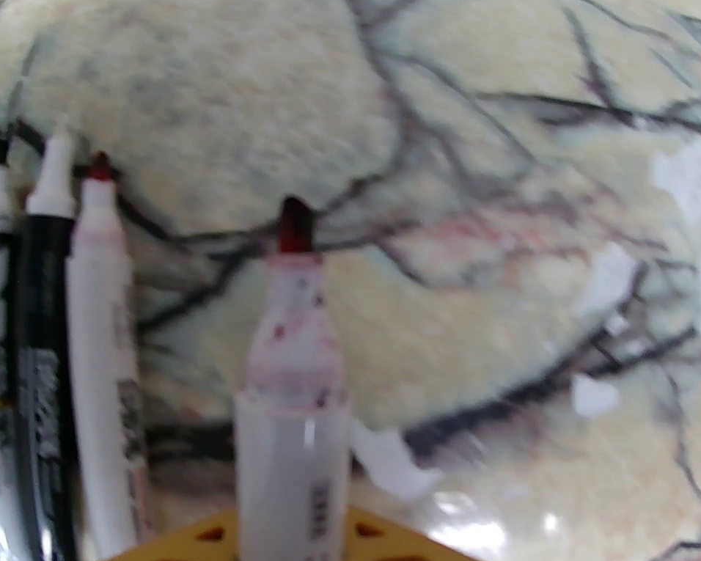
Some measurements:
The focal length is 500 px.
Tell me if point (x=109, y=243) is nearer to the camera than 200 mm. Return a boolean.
true
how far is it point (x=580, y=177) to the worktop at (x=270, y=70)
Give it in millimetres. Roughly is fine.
approx. 83 mm
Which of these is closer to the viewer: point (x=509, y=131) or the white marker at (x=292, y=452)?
the white marker at (x=292, y=452)
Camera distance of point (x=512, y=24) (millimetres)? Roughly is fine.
approx. 115 mm
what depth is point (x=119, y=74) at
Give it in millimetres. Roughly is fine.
approx. 109 mm
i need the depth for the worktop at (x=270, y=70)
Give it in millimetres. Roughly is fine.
approx. 111 mm
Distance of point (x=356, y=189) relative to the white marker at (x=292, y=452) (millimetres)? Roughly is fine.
approx. 70 mm
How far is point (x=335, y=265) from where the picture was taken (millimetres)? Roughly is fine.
approx. 111 mm
